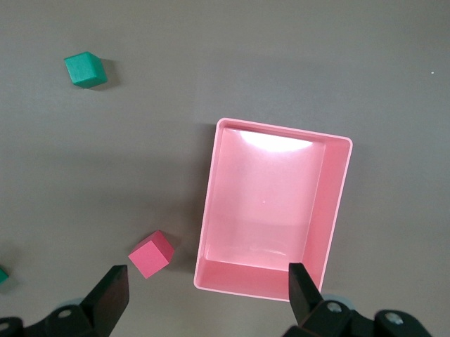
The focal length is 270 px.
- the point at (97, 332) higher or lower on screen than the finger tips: lower
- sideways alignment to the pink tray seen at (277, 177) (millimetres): 122 to the right
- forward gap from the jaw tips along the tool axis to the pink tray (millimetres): 416
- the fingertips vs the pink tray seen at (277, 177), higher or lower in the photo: lower
